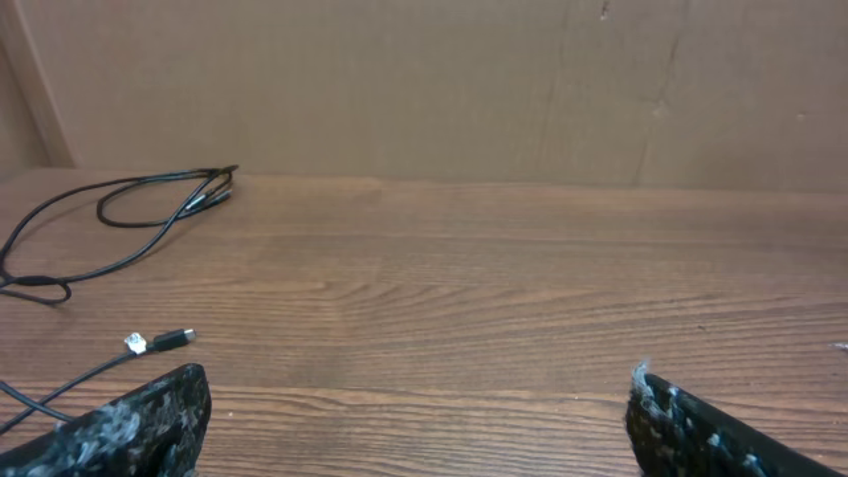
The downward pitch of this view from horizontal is 31°.
